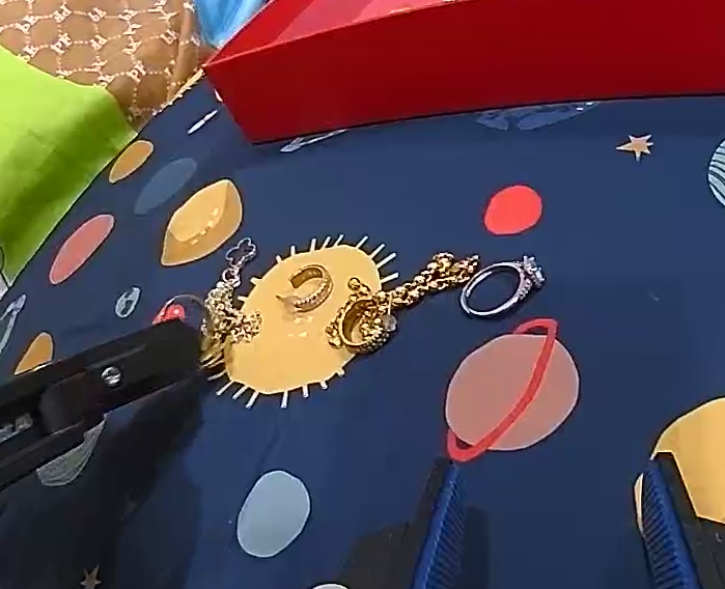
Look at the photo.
Question: Of point 345,146 and point 110,93, which is a longer way from the camera?
Answer: Point 110,93

Question: How far away from the viewer does point 585,568 sit? No need to be exact.
Answer: 0.12 m

Question: depth from camera for point 435,559
No need to be exact.
Answer: 0.09 m

Question: Distance from camera to point 580,523: does it exceed 0.07 m?
Answer: Yes

